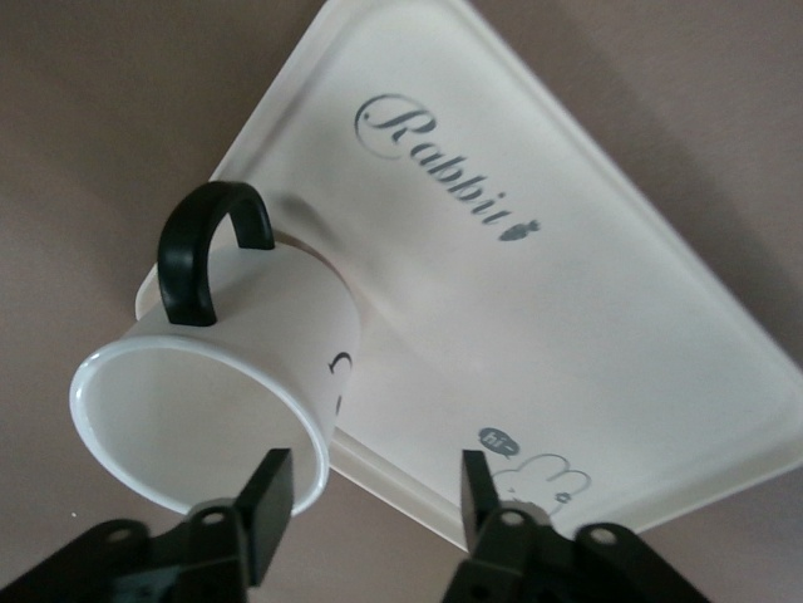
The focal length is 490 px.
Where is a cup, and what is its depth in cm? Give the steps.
Position in the image: (180, 405)
Opposite edges: (156, 502), (307, 252)
Apparent size = sqrt((307 - 156)^2 + (502 - 252)^2) = 292 px
Real size ≈ 11.9 cm
Distance from the camera = focal length * real size / apparent size = 490 * 11.9 / 292 = 20.0 cm
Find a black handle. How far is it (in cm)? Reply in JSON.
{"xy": [191, 226], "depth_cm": 15.2}
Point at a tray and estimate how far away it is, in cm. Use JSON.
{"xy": [547, 332], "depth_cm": 23.0}
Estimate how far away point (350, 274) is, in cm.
22.5
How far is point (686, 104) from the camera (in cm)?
17.5
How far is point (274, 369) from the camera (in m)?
0.157
